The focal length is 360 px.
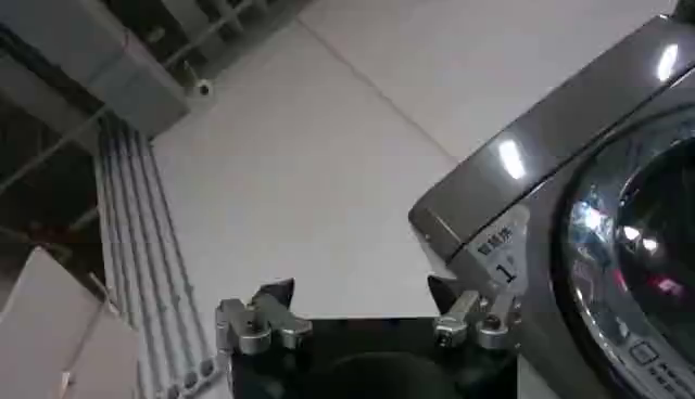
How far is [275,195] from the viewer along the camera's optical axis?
1.859 metres

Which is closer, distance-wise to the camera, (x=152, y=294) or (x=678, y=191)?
(x=678, y=191)

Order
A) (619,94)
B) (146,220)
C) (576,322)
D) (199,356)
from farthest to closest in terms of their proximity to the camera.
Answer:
(146,220), (199,356), (619,94), (576,322)

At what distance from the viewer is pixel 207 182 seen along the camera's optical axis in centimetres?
210.7

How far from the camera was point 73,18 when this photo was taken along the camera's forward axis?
2041 millimetres

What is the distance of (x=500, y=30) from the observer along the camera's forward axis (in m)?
1.906

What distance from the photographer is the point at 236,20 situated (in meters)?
2.912

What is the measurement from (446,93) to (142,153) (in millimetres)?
2091

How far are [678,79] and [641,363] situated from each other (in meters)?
0.550

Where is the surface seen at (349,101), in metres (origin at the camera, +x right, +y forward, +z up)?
(0.023, 2.033, 0.560)

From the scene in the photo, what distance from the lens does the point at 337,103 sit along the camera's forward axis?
206.5 cm

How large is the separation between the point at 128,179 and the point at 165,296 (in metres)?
1.083

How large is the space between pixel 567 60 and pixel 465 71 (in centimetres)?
45.3

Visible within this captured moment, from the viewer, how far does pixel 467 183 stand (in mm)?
677

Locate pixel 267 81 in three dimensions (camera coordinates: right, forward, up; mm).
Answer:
(-528, 2438, 806)

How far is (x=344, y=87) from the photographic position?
2.118 meters

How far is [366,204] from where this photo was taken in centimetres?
162.6

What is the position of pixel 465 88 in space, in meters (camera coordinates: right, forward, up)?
(0.598, 1.778, 0.556)

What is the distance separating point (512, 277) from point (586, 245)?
11.6 centimetres

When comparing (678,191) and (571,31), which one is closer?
(678,191)

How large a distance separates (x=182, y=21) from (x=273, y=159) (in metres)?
1.608

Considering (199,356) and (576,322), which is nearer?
(576,322)

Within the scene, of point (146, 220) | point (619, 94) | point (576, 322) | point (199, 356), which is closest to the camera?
point (576, 322)
